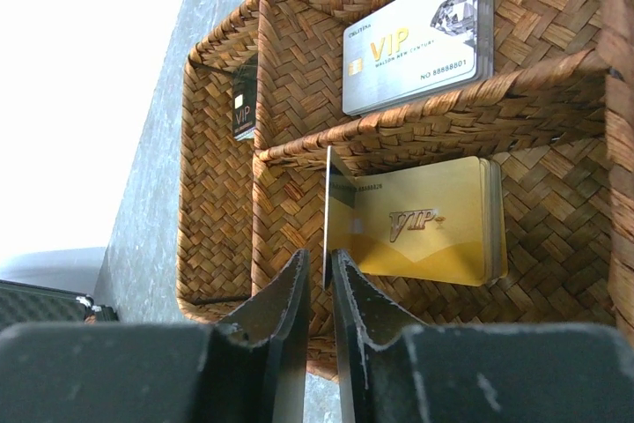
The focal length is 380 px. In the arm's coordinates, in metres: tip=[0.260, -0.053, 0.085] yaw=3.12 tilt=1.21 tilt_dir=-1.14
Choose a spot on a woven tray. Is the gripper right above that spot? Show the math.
Woven tray: at (571, 118)
Going straight down, the gripper lands at: (409, 256)
Offset right in the picture ≈ 0.077 m
Offset up in the picture ≈ 0.045 m
Picture right, in the arm's axes = (cos(yaw), sin(yaw)) = (cos(3.12), sin(3.12)) = (-1.000, 0.022)
Picture up, in the arm's axes = (-sin(yaw), cos(yaw)) = (-0.022, -1.000)
Move = offset right × picture right + offset up × picture up = 0.077 × (-1.000, 0.022) + 0.045 × (-0.022, -1.000) = (-0.078, -0.043) m
Target = tip + move = (0.260, -0.053) + (-0.078, -0.043) = (0.182, -0.096) m
Distance to move = √((-0.078)² + (-0.043)²) = 0.089 m
Lined up (within 0.02 m)? 0.089 ≥ 0.02, so no
